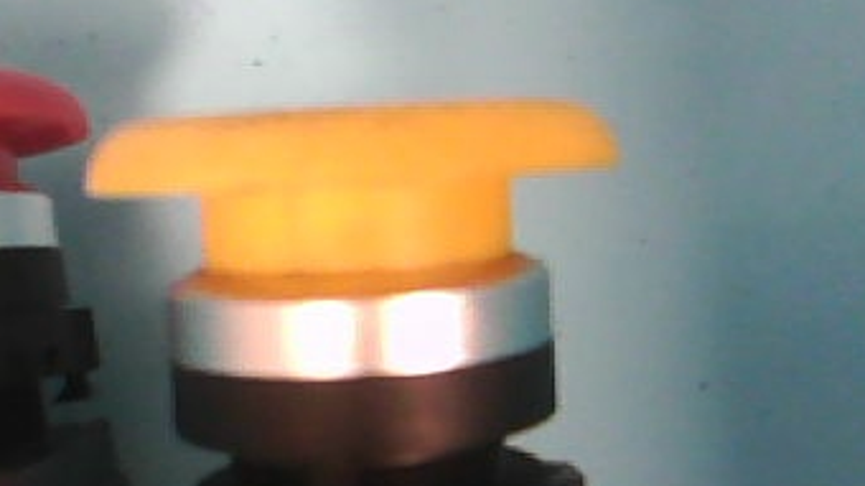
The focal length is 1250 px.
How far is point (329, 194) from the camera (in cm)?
9.0
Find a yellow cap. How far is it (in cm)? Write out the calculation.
Location: (390, 187)
Edges: (348, 109), (355, 272)
Size in the image = sqrt((355 - 348)**2 + (272 - 109)**2) = 163 px
Physical size ~ 1.2 cm
Depth = focal length * physical size / size in the image = 1250 * 1.2 / 163 = 9.2 cm
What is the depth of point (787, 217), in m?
0.163
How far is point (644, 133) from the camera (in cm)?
16.4
